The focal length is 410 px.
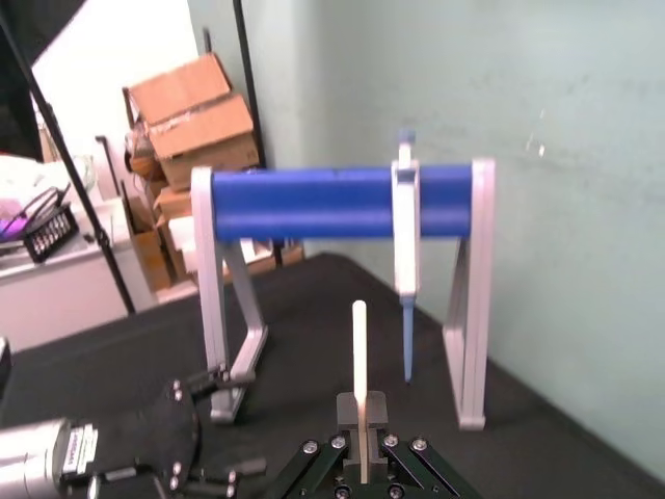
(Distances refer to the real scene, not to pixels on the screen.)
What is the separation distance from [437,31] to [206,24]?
161.2cm

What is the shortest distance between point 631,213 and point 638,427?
37.0cm

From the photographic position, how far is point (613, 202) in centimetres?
60.5

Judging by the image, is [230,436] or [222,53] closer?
[230,436]

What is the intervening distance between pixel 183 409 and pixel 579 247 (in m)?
0.643

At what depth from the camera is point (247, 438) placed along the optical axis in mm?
452

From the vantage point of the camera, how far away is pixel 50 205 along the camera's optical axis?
1.024m

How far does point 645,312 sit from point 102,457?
71.7cm

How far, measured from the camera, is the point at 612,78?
0.556 m

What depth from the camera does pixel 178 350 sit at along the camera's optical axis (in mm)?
591

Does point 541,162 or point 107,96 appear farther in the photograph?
point 107,96

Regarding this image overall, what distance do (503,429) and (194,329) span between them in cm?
45.0

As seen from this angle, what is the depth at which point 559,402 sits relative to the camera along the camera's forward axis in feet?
2.661

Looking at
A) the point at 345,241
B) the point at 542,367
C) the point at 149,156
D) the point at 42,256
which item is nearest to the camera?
the point at 542,367

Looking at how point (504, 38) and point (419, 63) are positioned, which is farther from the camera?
point (419, 63)

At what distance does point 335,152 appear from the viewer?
1.280 meters

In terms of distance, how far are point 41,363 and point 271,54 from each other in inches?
49.20

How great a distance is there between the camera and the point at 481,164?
37.9cm

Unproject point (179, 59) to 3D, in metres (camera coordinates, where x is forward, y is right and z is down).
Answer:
(2.221, -0.860, -1.075)

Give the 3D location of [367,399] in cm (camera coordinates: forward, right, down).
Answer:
(15.8, 1.2, 5.5)

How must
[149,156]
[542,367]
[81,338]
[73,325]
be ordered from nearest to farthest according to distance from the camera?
[81,338] < [542,367] < [73,325] < [149,156]

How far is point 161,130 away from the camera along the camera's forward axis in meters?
1.524

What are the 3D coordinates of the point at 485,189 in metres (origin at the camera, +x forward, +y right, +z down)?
(0.378, 0.138, -0.062)
